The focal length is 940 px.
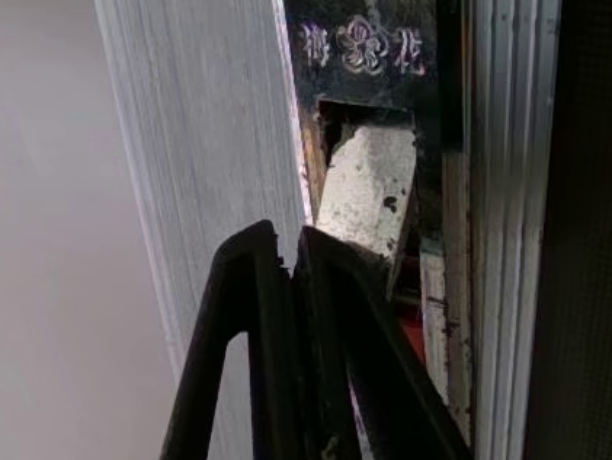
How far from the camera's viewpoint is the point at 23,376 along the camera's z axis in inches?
26.09

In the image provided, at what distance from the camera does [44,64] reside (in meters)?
0.467

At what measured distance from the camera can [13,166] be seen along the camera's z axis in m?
0.529

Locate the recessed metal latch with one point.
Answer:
(371, 70)

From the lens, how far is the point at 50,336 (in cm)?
61.0

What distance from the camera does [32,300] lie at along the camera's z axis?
0.598 meters

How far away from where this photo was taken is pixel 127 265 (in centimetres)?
52.3
